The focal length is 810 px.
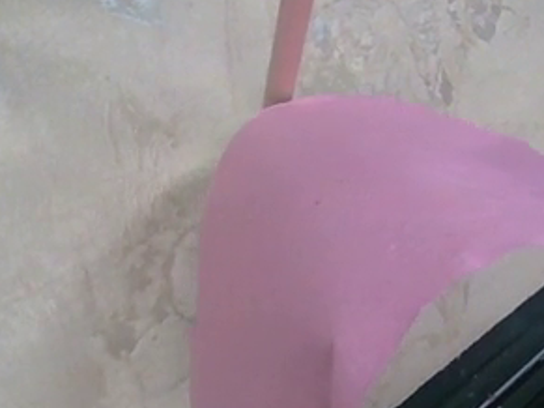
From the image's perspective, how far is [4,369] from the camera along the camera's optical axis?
0.34 meters

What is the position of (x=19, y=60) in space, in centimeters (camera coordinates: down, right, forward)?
(-6.2, -11.0, 38.3)

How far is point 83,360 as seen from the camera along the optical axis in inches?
13.88

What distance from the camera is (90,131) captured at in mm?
389

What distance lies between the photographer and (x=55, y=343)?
0.35 metres

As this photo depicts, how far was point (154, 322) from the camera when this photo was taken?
1.228ft

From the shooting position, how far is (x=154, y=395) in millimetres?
363

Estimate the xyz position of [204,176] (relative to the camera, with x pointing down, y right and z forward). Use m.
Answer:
(-0.012, -0.032, 0.413)

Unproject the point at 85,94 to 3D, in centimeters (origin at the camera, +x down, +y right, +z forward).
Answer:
(-4.9, -8.4, 39.4)

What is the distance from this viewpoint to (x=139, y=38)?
0.42 meters

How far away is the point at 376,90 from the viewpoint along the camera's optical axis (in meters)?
0.49

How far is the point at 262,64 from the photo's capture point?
453 mm
